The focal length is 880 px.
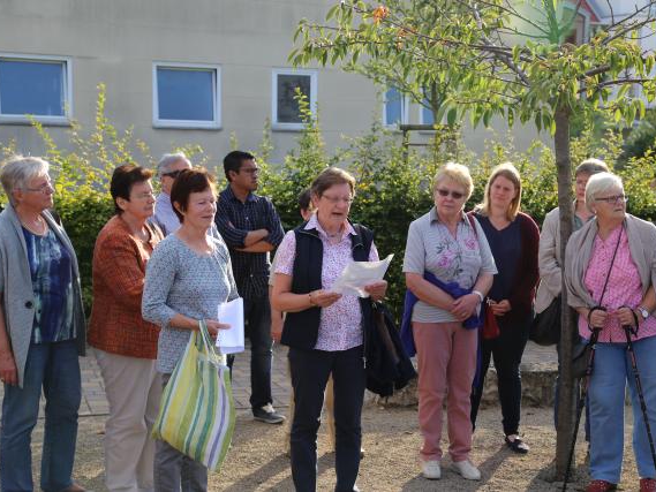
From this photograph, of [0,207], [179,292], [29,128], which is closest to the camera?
[179,292]

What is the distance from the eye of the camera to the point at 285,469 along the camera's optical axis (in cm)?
572

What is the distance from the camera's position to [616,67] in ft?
16.4

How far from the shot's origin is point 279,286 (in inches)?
189

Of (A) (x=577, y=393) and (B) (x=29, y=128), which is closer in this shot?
(A) (x=577, y=393)

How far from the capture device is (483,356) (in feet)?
20.8

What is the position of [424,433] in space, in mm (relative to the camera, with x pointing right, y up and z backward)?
(625, -1212, -5670)

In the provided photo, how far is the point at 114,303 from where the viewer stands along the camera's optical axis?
4801mm

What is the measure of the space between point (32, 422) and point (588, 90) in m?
3.76

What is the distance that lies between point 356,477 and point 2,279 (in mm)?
2313

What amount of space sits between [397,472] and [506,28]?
308 centimetres

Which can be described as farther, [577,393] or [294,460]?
[577,393]

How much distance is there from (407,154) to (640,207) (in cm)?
308

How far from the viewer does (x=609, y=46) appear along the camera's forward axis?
501 cm

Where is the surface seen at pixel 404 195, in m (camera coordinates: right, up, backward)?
(0.89, 0.59, -10.25)

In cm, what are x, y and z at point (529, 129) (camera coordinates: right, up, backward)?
(459, 265, -1999)

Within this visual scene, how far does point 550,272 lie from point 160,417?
298cm

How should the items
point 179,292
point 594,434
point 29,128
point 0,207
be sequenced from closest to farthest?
point 179,292
point 594,434
point 0,207
point 29,128

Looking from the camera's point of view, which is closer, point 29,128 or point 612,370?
point 612,370

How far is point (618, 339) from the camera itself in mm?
5225

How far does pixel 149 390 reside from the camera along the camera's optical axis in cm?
502

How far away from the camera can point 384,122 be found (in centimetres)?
1947

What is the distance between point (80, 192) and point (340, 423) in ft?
19.2
